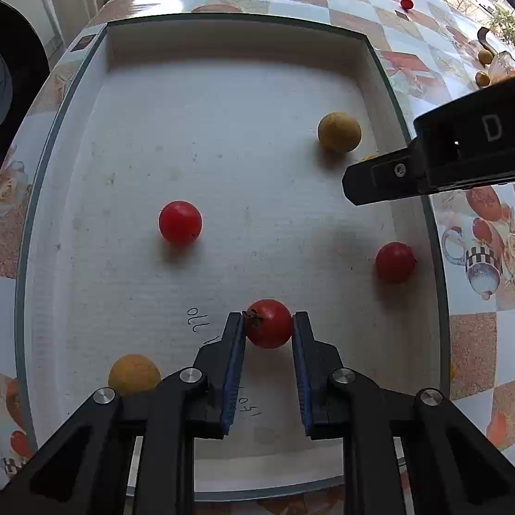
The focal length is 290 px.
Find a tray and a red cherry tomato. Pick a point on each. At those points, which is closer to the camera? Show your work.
Tray: pixel (206, 110), depth ~ 16.9 cm
Red cherry tomato: pixel (180, 221), depth ~ 12.9 cm
Depths: 12.9 < 16.9
Answer: red cherry tomato
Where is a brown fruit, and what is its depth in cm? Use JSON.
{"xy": [133, 373], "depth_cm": 10.6}
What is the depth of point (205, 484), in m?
0.098
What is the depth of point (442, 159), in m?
0.058
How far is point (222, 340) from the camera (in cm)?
9.9
